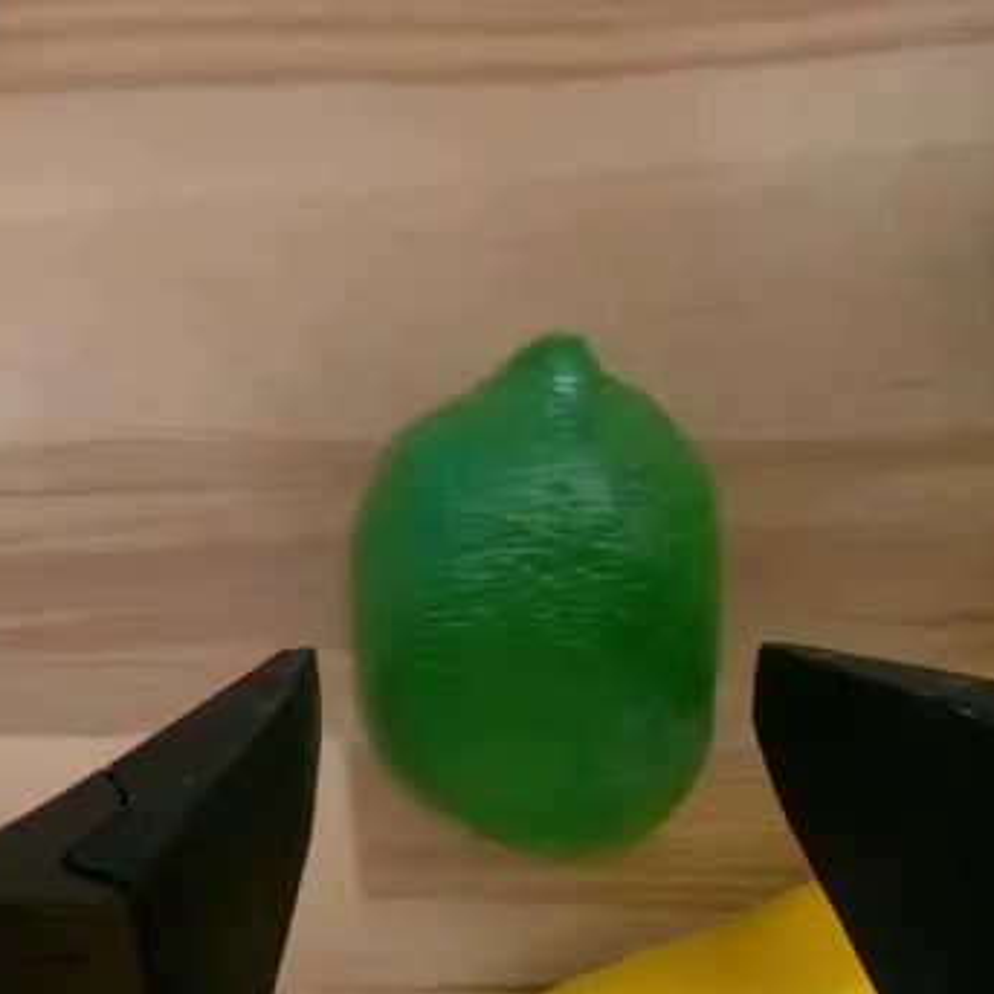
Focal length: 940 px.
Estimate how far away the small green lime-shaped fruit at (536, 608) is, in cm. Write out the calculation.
Physical span ≈ 6.7 cm
Endpoints: (536, 340), (536, 853)
Span in the image = 853 − 340 = 513 px
Depth = focal length × physical span / span in the image = 940 × 6.7 / 513 = 12.3 cm
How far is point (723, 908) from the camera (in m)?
0.160
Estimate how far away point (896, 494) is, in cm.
13.6
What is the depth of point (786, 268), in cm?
12.9
